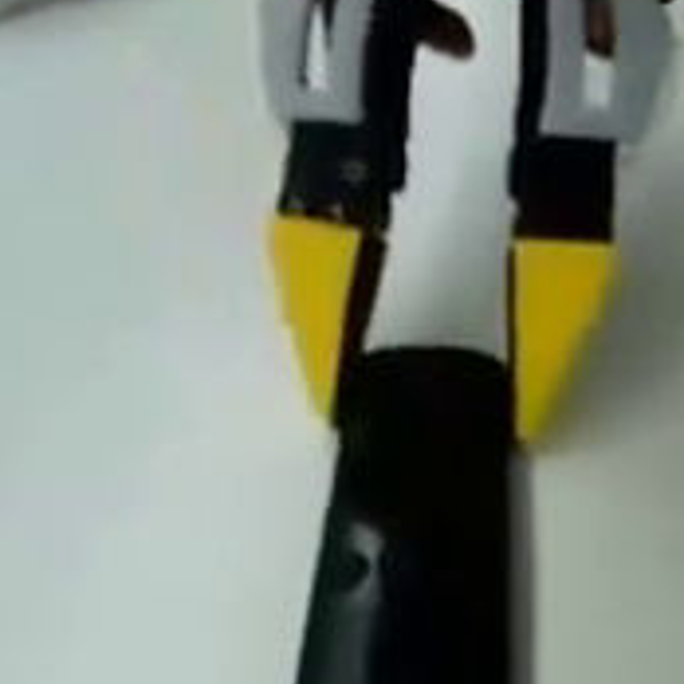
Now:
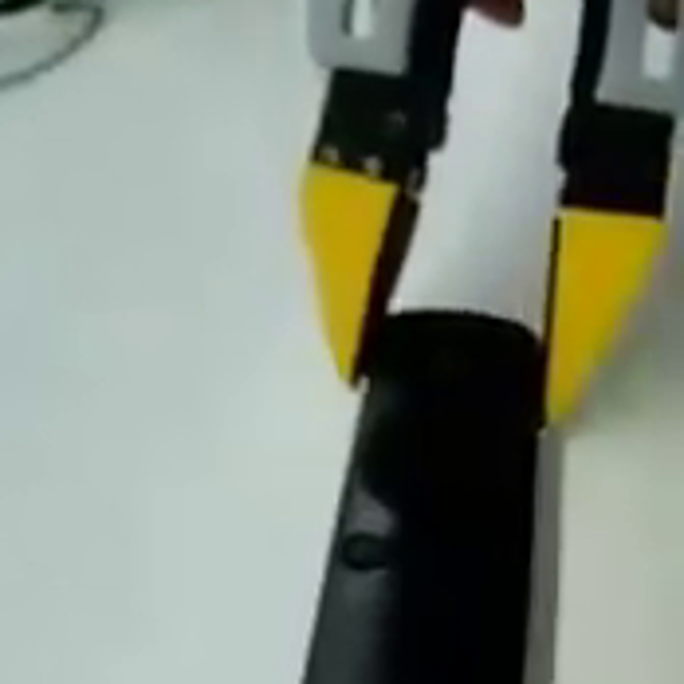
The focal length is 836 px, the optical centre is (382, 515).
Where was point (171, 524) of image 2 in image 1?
out of view
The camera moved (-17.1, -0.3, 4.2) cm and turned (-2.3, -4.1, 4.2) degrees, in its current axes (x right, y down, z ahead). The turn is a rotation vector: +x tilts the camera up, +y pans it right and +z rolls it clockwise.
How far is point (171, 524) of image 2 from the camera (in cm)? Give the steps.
Same point in image 1: out of view, so can't triangulate
Estimated depth ~ 19.4 cm
